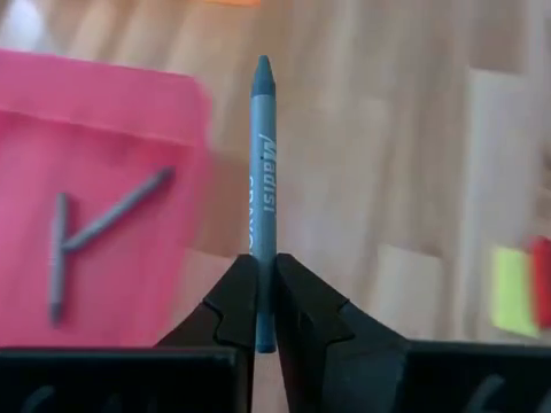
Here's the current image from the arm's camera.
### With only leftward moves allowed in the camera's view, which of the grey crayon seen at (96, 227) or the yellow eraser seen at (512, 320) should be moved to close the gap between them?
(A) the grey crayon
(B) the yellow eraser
(B)

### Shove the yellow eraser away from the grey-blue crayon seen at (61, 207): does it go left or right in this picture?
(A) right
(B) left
(A)

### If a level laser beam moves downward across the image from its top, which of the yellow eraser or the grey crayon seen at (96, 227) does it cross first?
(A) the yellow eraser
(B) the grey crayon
(B)

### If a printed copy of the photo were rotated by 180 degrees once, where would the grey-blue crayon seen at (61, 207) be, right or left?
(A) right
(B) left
(A)

